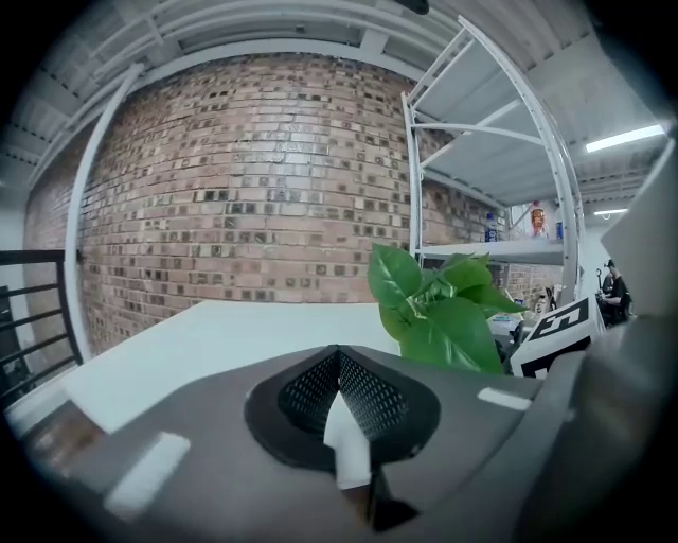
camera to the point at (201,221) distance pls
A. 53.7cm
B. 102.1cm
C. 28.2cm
A. 53.7cm

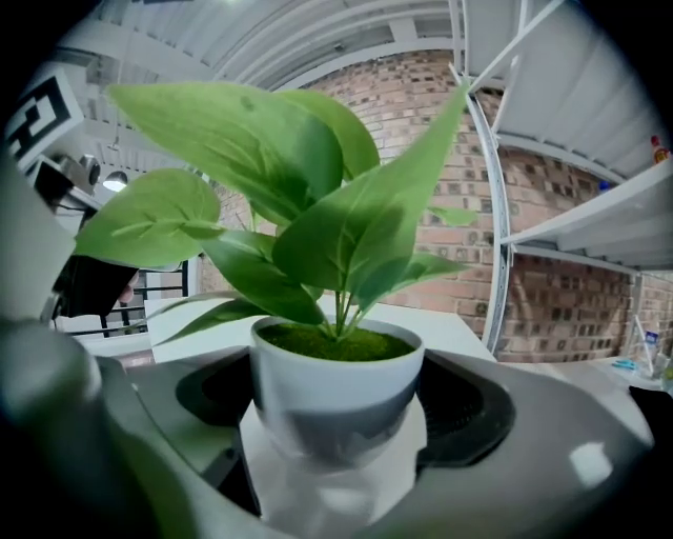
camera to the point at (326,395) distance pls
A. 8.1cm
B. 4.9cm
B. 4.9cm

